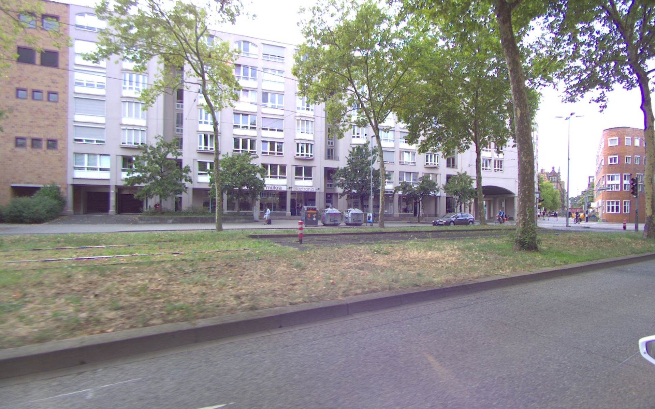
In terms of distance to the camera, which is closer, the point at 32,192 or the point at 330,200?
the point at 32,192

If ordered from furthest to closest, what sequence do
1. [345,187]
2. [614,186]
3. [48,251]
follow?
[614,186] > [345,187] > [48,251]

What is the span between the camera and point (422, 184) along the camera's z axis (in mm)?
38816

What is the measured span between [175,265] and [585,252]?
10.9 meters

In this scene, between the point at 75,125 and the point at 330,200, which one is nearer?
the point at 75,125

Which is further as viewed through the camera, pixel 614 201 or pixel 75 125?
pixel 614 201

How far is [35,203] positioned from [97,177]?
6291 millimetres

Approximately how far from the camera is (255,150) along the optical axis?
127 ft

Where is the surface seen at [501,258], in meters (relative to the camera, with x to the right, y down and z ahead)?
(4.33, 1.24, 8.48)

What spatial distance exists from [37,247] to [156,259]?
18.6ft

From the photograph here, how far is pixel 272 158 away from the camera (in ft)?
130

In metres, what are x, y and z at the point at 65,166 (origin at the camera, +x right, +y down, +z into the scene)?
(-25.74, -3.75, 32.66)

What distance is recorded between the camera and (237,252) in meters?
9.04

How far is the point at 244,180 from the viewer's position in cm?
3320

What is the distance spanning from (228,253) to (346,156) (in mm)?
30593

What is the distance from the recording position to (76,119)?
108ft

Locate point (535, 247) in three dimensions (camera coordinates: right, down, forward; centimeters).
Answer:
(624, 118, 1018)

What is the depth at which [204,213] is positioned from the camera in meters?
31.6

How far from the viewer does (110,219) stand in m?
29.7

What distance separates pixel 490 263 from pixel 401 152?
39.2 metres

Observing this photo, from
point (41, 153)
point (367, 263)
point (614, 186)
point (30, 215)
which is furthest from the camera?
point (614, 186)

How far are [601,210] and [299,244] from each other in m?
77.4

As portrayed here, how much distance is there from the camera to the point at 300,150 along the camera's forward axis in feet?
142
